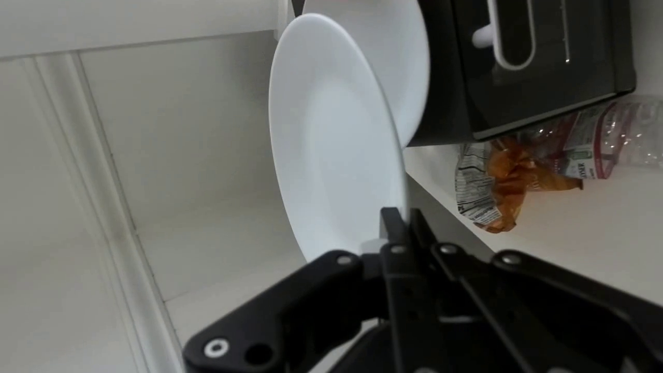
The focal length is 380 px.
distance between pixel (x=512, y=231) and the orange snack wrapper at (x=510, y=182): 10.6 cm
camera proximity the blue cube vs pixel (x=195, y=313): no blue cube in this image
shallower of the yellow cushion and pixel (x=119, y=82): yellow cushion not visible
